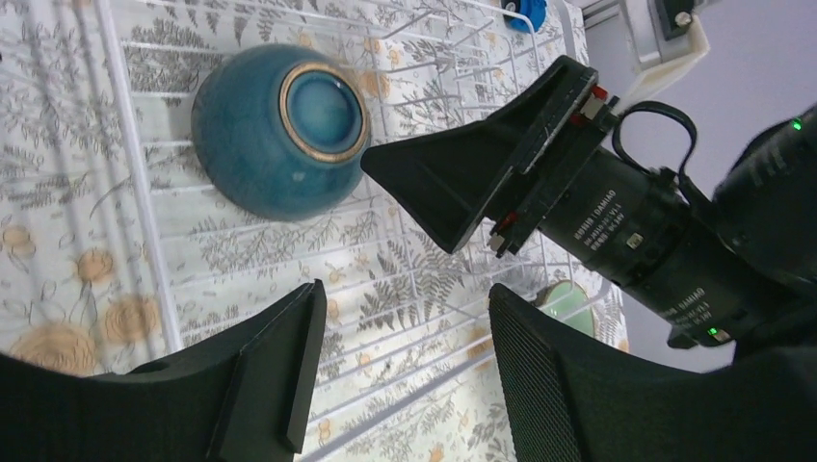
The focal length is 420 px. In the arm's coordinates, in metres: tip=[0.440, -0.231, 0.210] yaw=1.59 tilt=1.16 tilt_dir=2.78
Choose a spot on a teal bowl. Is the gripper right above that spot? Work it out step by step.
Teal bowl: pixel (279, 117)
Where the gripper would land: (229, 291)
Offset right in the picture ≈ -0.007 m (measured parallel to the ground, though from here the point appears right of the landing spot)
Offset up in the picture ≈ 0.098 m
Picture right, in the arm's axes = (cos(yaw), sin(yaw)) = (cos(1.59), sin(1.59)) = (-0.019, 1.000)
Picture up, in the arm's axes = (-sin(yaw), cos(yaw)) = (-1.000, -0.019)
Move = offset right · picture right + offset up · picture up = -0.007 · (-0.019, 1.000) + 0.098 · (-1.000, -0.019) = (-0.098, -0.009) m
New position = tip + move = (0.440, -0.231) + (-0.098, -0.009) = (0.342, -0.240) m
Length of the move = √((-0.098)² + (-0.009)²) = 0.098 m
Lined up (within 0.02 m)? 0.098 ≥ 0.02, so no
